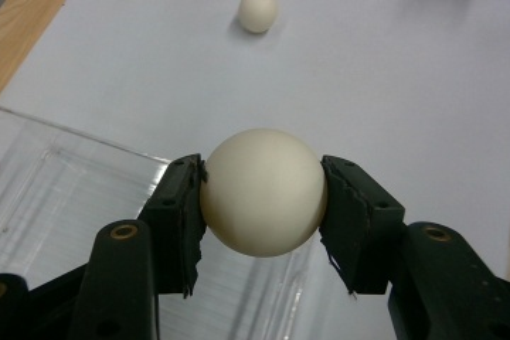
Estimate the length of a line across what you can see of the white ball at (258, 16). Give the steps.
Physical size ≈ 3.7 cm
Opposite edges: (238, 16), (275, 16)
Size in pixels = 275 − 238 = 37 px
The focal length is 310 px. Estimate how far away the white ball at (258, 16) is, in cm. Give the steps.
Distance = focal length × physical size / size in pixels = 310 × 3.7 / 37 = 31.0 cm
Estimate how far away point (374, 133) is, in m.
0.286
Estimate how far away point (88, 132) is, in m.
0.295
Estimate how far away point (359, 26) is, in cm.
32.5
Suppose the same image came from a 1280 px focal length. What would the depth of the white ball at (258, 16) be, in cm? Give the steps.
Distance = focal length × physical size / size in pixels = 1280 × 3.7 / 37 = 128.0 cm
